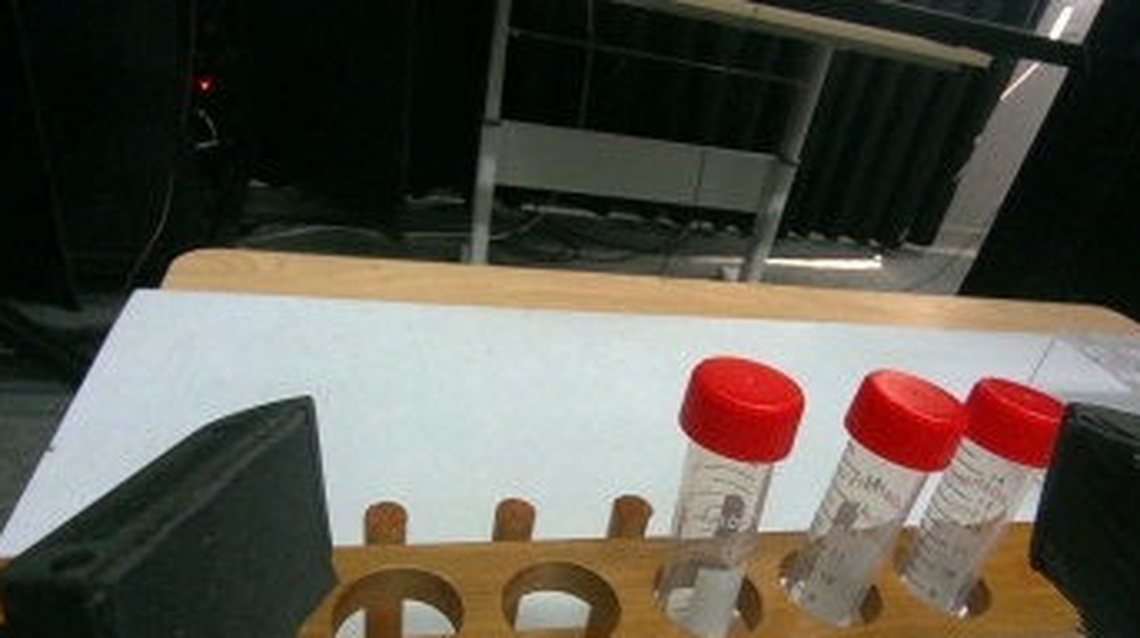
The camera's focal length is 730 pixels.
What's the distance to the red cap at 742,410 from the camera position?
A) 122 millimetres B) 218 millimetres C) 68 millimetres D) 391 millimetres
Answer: A)
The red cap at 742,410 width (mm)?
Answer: 19 millimetres
